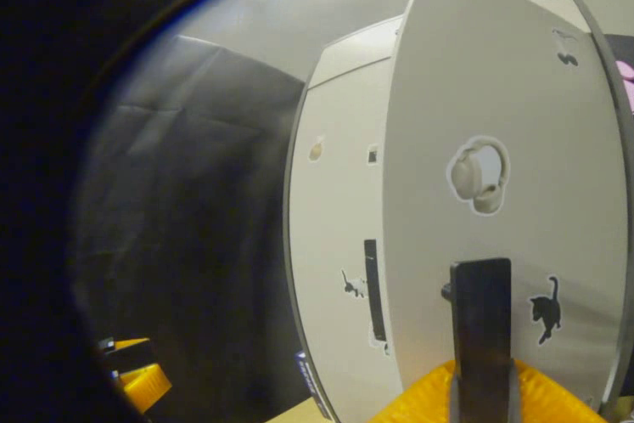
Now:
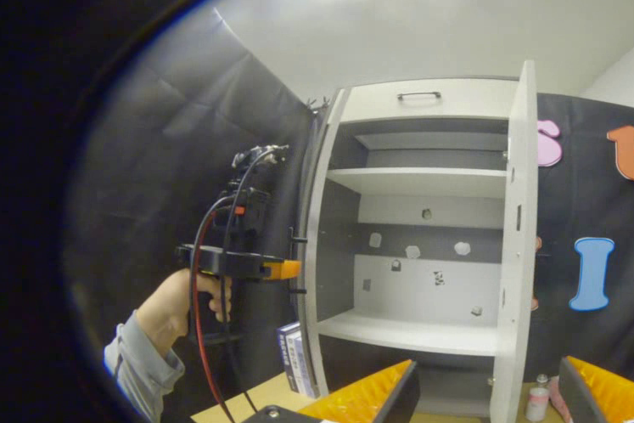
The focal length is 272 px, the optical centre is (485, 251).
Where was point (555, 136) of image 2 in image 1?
[632, 79]
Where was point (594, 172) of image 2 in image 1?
out of view
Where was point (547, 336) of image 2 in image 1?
out of view
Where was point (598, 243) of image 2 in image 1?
out of view
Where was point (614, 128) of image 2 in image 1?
out of view
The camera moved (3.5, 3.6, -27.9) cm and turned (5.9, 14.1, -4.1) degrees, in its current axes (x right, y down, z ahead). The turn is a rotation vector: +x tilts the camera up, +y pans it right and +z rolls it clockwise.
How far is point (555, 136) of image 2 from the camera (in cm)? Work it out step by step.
In image 1: (632, 79)
Lens distortion: too large to triangulate
Estimated depth ≈ 97.5 cm
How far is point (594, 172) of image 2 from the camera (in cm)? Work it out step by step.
In image 1: out of view, so can't triangulate
Estimated depth ≈ 95.6 cm
